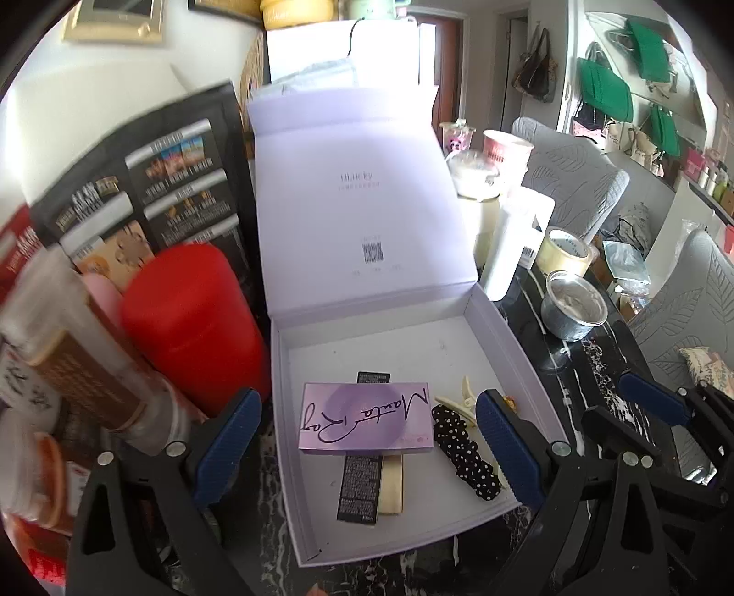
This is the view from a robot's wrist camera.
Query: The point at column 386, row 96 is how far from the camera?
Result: Roughly 26.2 cm from the viewpoint.
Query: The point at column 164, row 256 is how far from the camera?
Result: Roughly 18.1 cm from the viewpoint.
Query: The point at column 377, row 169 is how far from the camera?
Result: Roughly 28.6 cm from the viewpoint.
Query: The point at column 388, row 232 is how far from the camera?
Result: Roughly 28.0 cm from the viewpoint.
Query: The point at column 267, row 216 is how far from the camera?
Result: Roughly 26.8 cm from the viewpoint.
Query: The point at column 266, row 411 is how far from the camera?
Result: Roughly 25.6 cm from the viewpoint.
